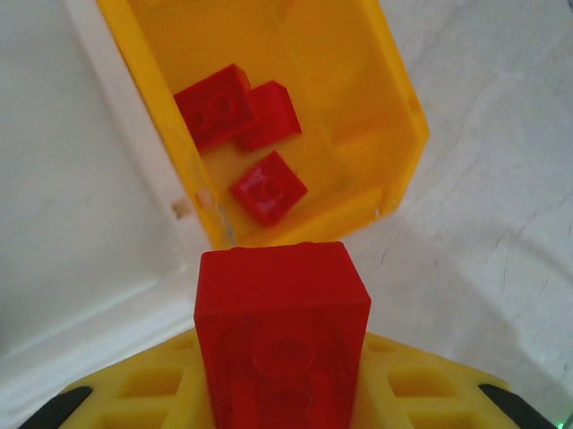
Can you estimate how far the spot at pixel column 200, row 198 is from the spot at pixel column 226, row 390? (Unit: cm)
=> My estimate is 8.3 cm.
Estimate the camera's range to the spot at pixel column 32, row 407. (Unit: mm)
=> 155 mm or so.
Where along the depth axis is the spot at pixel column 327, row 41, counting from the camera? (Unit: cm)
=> 20.2 cm.
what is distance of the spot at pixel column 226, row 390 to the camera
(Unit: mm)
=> Its depth is about 68 mm.
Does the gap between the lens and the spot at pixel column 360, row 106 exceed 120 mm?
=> yes
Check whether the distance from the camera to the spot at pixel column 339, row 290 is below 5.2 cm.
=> no
